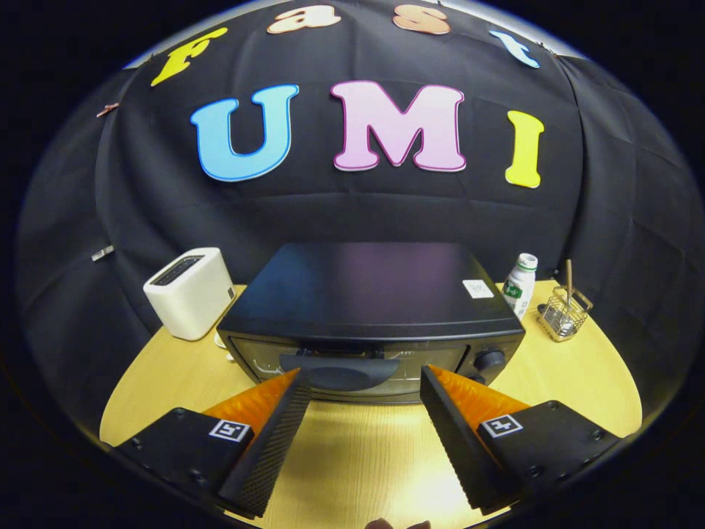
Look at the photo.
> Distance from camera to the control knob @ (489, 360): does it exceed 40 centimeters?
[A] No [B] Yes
A
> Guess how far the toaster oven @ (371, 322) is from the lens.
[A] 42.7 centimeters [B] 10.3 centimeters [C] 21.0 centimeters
C
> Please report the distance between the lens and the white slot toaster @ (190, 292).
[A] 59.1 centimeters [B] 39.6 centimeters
B
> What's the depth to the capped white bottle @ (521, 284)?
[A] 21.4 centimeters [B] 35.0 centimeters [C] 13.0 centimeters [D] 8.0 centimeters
B
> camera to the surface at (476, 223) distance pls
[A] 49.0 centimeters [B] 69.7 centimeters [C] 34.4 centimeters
B
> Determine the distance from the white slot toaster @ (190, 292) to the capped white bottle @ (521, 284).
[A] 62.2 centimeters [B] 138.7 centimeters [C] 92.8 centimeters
A
